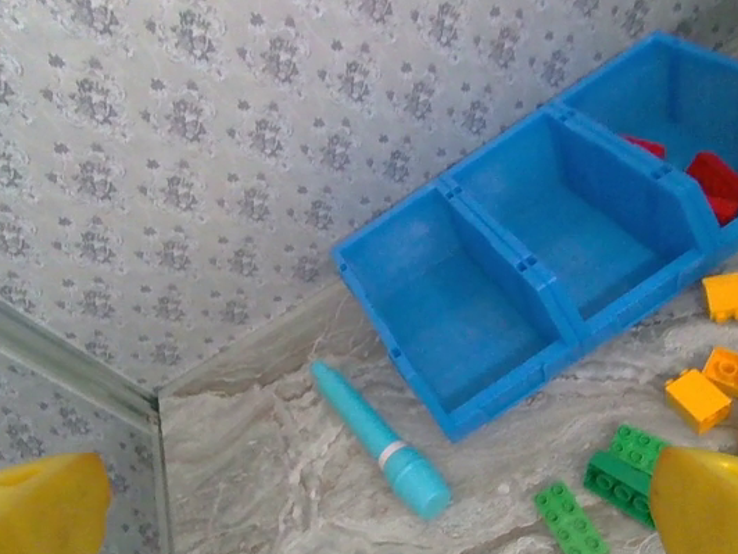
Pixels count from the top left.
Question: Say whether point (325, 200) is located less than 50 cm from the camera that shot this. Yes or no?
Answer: No

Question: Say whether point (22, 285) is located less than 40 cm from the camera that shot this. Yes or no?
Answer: No

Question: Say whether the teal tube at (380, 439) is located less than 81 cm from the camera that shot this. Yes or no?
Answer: Yes

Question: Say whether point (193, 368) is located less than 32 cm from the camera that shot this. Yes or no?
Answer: No

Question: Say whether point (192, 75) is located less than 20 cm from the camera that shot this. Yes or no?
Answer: No

